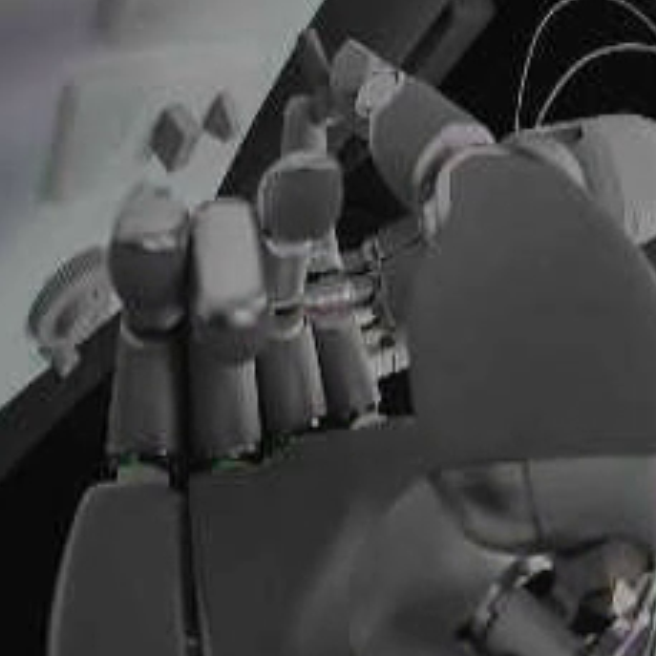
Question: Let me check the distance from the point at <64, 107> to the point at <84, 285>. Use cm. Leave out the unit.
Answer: 10.5

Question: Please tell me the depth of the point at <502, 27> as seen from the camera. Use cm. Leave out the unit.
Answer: 205.4

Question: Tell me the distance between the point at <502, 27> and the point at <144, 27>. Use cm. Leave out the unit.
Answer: 276.4

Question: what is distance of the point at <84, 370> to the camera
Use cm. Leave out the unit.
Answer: 34.8

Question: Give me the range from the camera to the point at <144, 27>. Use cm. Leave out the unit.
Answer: 11.5

